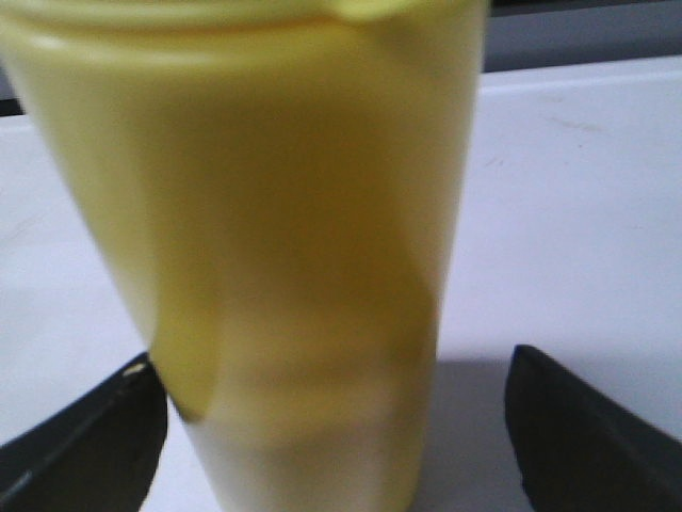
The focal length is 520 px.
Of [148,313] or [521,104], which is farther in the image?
[521,104]

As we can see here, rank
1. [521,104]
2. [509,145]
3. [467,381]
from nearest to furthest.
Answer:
1. [467,381]
2. [509,145]
3. [521,104]

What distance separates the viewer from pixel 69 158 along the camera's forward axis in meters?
0.078

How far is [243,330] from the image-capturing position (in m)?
0.085

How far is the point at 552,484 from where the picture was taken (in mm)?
95

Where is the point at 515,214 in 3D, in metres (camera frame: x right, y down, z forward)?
(0.080, -0.013, 0.236)

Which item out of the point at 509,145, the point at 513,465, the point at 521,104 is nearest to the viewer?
the point at 513,465

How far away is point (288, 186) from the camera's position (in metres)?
0.073

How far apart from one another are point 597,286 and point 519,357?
11.3 centimetres

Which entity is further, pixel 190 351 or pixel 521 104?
pixel 521 104

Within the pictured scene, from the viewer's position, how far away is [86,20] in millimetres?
76

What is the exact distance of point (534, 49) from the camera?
1.065ft

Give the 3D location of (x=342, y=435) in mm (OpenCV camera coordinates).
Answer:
(1, 39, 107)

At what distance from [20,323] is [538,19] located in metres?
0.316

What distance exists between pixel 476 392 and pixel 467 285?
4.7 centimetres

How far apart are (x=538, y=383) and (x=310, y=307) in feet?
0.153

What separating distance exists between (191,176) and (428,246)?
72 mm

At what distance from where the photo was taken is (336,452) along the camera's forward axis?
10.9 centimetres

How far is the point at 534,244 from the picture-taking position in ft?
0.727

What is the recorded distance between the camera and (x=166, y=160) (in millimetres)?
70

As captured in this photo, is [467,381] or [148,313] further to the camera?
[467,381]

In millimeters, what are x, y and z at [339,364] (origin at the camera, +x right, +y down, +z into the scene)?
(0, 22, 95)

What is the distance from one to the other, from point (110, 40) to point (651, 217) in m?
0.224
